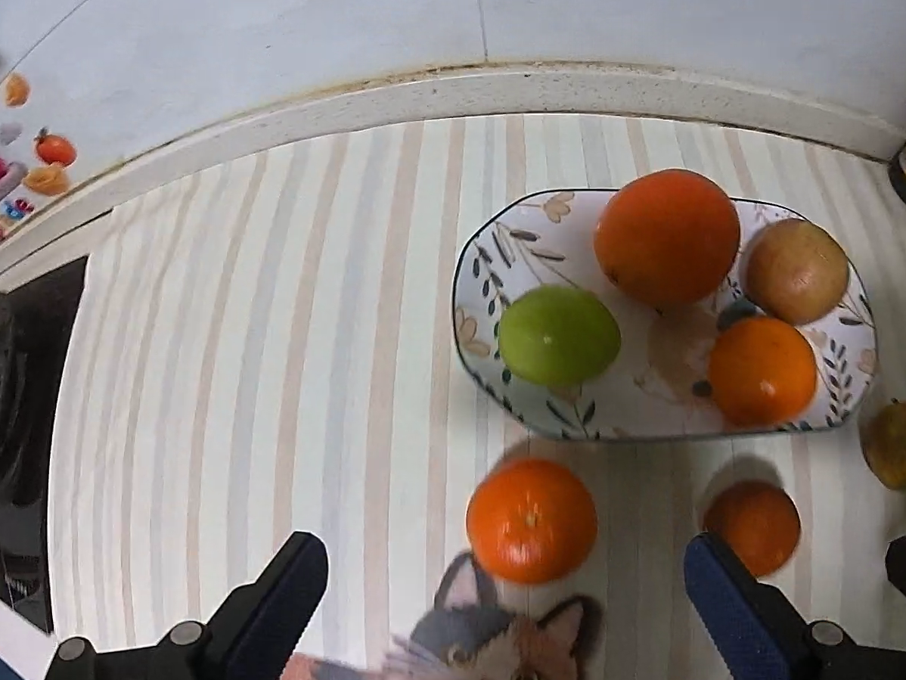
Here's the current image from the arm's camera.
### Suppose a camera move to centre the brown fruit at (x=795, y=277) is too small. Which side of centre will the brown fruit at (x=795, y=277) still be on, right or left?
Right.

### Which side of the brown fruit at (x=795, y=277), right or left in the camera view, faces away from the green fruit at (x=560, y=335)?
Right.

